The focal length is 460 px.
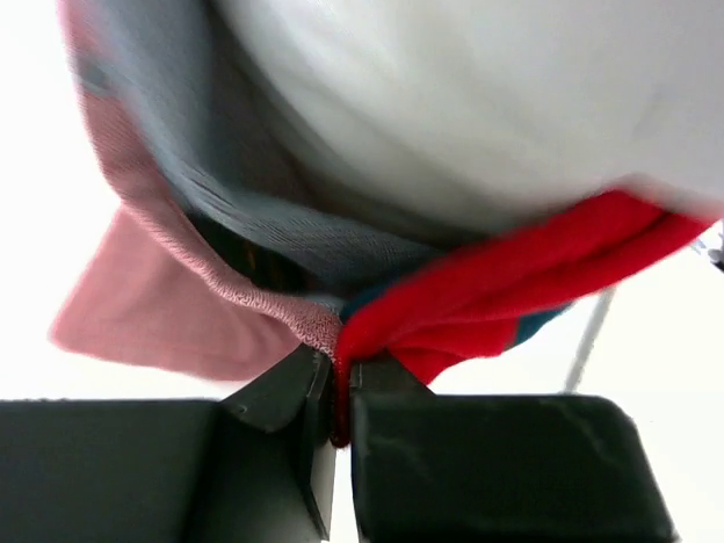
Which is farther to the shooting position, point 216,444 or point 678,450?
point 678,450

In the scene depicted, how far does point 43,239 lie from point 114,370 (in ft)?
0.46

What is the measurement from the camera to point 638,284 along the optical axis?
1.688ft

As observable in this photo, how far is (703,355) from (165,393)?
0.58 meters

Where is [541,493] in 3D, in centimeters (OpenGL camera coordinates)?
(1.2, -1.5, -3.0)

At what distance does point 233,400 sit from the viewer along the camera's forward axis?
0.08 metres

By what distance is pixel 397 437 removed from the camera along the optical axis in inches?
1.52

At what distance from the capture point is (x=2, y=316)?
398mm

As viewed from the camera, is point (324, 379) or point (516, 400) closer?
point (516, 400)

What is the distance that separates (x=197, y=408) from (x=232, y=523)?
0.02 metres

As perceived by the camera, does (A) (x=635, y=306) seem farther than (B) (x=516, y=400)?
Yes

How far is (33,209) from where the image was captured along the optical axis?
422 millimetres

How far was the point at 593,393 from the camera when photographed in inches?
18.81

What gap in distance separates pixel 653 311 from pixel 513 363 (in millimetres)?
189

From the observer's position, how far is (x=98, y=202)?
1.410ft

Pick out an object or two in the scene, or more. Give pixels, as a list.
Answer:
- red hem (455, 321)
- pillow (478, 95)

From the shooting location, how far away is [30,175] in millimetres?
427

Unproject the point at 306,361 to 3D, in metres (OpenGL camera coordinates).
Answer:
(-0.012, -0.020, -0.102)
